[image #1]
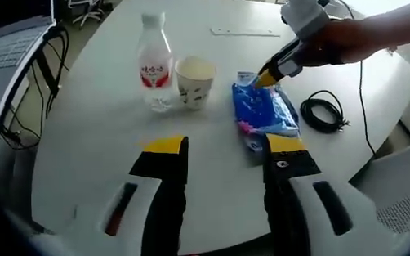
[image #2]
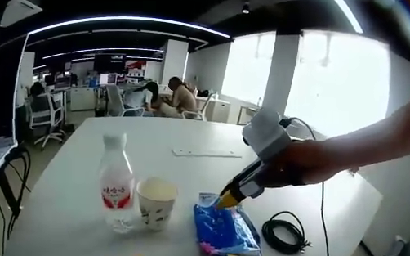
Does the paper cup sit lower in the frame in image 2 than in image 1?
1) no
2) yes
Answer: 2
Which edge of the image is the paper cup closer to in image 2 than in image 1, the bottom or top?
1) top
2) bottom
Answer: 2
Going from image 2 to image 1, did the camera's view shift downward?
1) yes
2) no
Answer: 1
